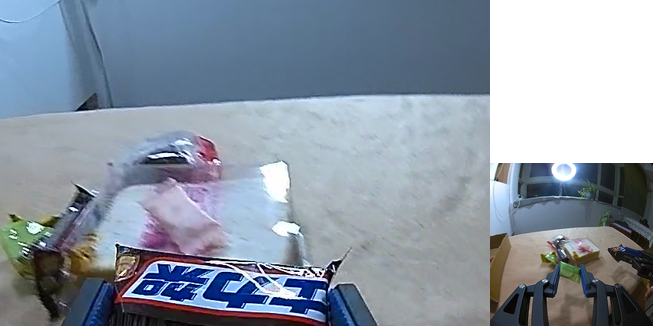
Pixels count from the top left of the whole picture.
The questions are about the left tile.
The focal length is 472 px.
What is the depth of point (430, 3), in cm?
69.8
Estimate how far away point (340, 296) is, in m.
0.107
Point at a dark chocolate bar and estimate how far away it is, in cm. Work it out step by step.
Position in the image: (224, 319)
Edges: (113, 311), (328, 325)
Span in the image = √((328 - 113)² + (325 - 311)²) = 215 px
Real span ≈ 5.1 cm
Distance from the camera = focal length × real span / span in the image = 472 × 5.1 / 215 = 11.2 cm
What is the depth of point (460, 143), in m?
0.313
